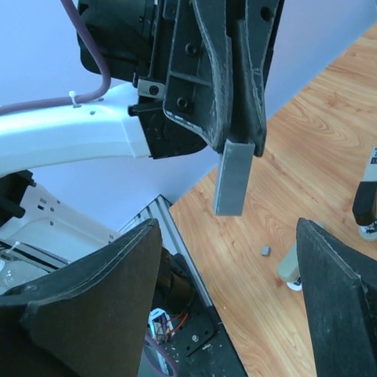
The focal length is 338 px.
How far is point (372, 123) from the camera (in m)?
0.61
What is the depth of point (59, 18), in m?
0.58
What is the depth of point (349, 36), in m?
0.82
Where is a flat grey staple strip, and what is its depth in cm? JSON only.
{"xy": [233, 178], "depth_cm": 14.3}
